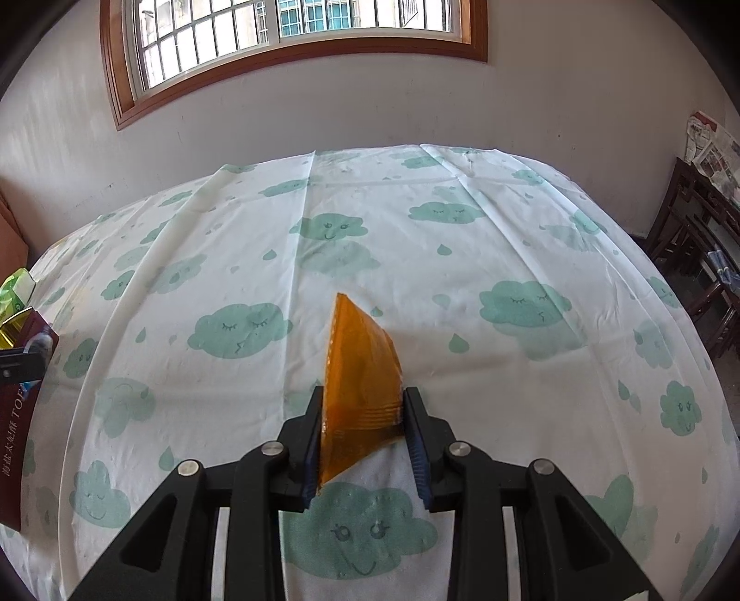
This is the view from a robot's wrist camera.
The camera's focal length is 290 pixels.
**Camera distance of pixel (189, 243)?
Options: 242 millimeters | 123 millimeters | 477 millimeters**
242 millimeters

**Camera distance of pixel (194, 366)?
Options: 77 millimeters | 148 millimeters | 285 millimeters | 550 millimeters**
148 millimeters

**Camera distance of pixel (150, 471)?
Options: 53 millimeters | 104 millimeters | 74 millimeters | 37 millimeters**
104 millimeters

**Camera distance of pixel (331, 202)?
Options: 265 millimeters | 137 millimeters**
265 millimeters

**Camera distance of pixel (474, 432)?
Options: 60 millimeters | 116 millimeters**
116 millimeters

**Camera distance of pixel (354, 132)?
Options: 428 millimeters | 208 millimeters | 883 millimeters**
883 millimeters

